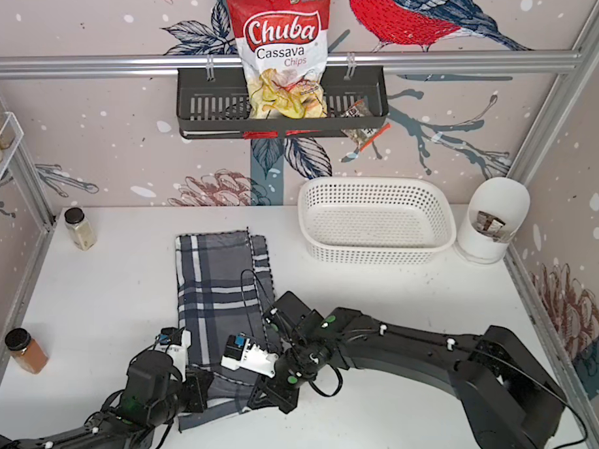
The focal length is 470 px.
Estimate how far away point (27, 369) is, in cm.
95.0
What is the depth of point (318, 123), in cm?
90.7
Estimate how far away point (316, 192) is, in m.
1.213
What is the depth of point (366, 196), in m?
1.229
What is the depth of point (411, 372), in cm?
57.4
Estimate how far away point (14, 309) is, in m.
1.122
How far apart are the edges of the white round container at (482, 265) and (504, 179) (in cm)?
20.4
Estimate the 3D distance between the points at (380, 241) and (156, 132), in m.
0.599
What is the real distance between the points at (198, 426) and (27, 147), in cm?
76.1
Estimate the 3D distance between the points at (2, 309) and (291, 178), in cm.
76.3
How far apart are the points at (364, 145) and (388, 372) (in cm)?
47.3
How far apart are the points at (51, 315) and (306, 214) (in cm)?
65.6
